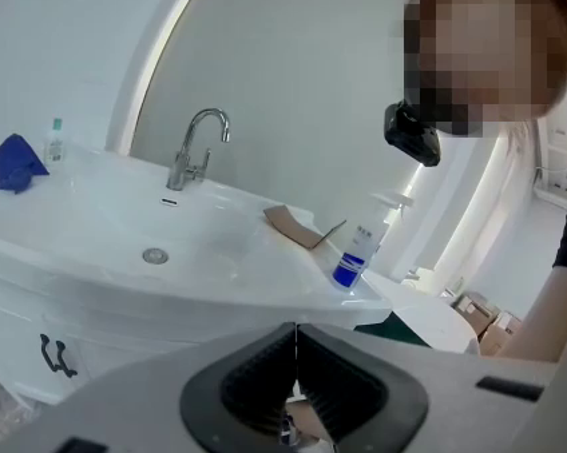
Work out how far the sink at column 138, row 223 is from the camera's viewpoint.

0.484 meters or so.

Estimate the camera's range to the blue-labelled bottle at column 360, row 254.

About 0.413 meters from the camera.

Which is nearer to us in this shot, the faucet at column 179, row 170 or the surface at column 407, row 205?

The surface at column 407, row 205 is the nearer one.

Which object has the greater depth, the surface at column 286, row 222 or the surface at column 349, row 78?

Probably the surface at column 349, row 78.

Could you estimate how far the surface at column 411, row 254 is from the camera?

Estimated at 1.295 meters.

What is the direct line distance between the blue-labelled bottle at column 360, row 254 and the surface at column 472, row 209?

About 2.196 meters apart.

